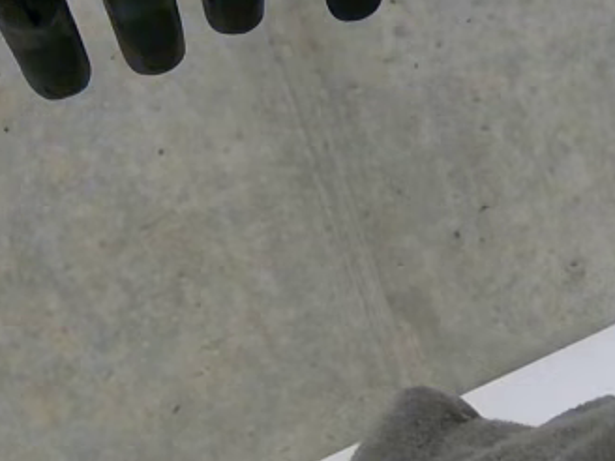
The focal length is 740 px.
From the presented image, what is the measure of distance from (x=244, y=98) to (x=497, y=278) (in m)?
0.302

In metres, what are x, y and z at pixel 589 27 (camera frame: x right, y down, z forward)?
(0.290, -0.209, 0.750)

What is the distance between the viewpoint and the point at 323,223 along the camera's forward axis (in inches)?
27.39

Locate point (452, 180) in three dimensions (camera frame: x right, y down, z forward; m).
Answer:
(0.143, -0.048, 0.721)

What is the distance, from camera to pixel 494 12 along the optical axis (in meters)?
0.728

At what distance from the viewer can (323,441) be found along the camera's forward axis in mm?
695

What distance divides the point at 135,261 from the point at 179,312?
0.190 ft

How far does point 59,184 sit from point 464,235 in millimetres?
373

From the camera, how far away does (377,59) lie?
0.705 m

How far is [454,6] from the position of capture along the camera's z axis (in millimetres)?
720

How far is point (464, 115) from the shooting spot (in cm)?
72.3

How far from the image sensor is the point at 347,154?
2.298 ft

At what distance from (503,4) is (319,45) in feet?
0.630

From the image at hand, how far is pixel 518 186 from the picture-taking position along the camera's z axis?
0.735m

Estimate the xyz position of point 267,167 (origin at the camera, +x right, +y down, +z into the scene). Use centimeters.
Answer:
(-3.5, -5.6, 68.5)

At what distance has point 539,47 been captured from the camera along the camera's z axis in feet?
2.423

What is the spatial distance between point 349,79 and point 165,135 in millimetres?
175

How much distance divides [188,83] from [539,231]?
37.0cm
